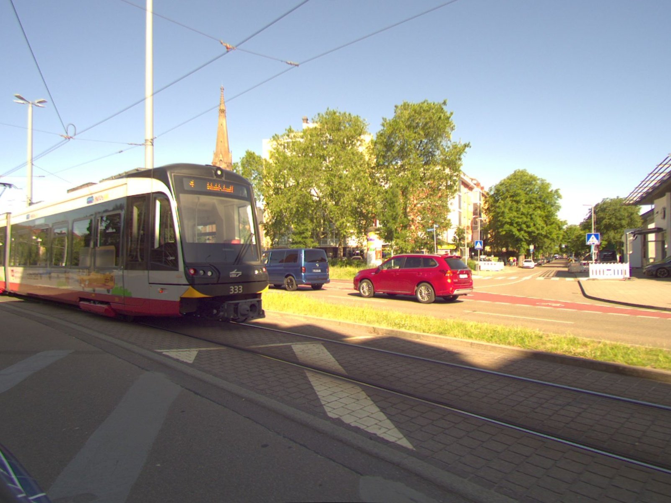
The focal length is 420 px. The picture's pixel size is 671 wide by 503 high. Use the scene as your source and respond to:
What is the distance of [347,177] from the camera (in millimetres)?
46146

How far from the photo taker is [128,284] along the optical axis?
865cm

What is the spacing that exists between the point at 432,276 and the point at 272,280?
6.98 m

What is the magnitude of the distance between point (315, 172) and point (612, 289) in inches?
1456

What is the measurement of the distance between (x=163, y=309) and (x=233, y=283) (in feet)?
4.86

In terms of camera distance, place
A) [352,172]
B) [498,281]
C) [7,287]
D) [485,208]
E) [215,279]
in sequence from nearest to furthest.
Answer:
1. [215,279]
2. [7,287]
3. [498,281]
4. [352,172]
5. [485,208]

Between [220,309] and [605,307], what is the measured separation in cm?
1143

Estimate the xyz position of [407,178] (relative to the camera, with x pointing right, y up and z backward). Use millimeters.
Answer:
(7044, 6982, -40976)

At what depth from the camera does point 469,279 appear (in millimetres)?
14310

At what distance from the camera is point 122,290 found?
8.92 metres

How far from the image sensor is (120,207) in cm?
906

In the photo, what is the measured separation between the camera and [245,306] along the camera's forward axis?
7.63 meters

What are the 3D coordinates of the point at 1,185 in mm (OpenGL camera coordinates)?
(-17747, 3416, -22204)

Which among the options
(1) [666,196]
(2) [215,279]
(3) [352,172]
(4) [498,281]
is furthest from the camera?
(3) [352,172]

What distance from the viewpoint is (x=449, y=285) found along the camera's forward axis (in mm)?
13541

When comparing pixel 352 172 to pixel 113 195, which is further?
pixel 352 172

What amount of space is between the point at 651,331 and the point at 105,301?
1161 cm

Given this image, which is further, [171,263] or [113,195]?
[113,195]

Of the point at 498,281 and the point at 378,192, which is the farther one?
the point at 378,192

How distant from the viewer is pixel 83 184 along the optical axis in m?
11.8

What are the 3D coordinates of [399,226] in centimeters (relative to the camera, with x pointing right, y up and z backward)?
(480, 178, -3129)

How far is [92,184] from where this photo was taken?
10.3 meters

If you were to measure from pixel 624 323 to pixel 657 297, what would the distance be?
870 centimetres
